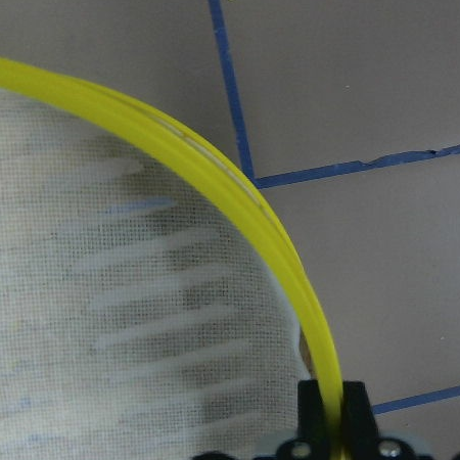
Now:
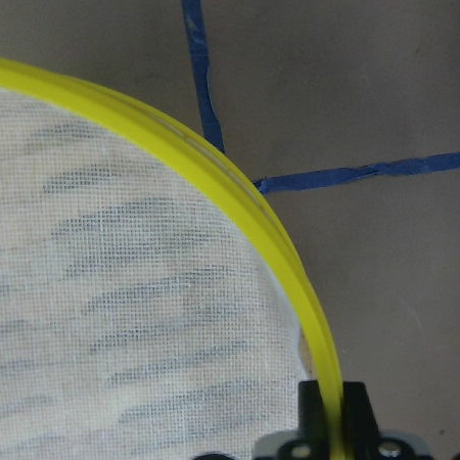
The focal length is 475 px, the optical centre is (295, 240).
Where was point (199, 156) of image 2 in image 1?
moved
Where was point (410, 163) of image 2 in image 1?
hidden
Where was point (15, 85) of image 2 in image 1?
moved
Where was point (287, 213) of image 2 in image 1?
hidden
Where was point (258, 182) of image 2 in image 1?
hidden
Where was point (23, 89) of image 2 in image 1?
moved
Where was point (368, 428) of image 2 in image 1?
on the gripper
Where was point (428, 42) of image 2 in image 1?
hidden
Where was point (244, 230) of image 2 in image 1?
moved
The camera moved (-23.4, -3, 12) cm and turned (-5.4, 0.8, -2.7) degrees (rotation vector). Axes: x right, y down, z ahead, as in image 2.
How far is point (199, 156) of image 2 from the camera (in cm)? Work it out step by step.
Match in image 1: it moved, so can't triangulate
Depth by eye ~ 11.9 cm
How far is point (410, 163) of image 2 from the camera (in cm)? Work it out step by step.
Match in image 1: hidden, so can't triangulate
Depth by eye ~ 28.7 cm
